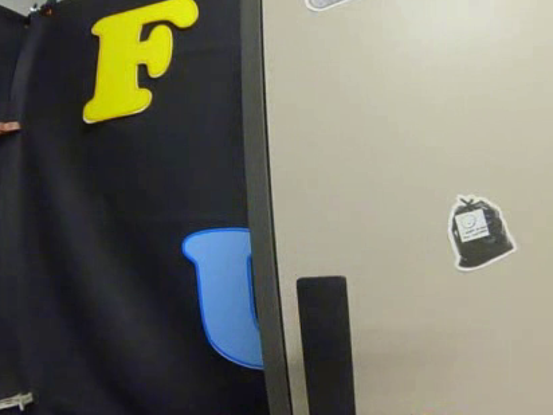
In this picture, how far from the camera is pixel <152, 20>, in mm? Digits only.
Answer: 897
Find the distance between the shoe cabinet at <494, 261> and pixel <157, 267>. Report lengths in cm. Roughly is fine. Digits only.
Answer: 68
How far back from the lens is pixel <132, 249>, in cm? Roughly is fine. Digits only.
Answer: 83
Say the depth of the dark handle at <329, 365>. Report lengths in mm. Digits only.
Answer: 274
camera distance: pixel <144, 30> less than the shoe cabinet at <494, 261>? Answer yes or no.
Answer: No.
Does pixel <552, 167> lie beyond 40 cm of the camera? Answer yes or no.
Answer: No.
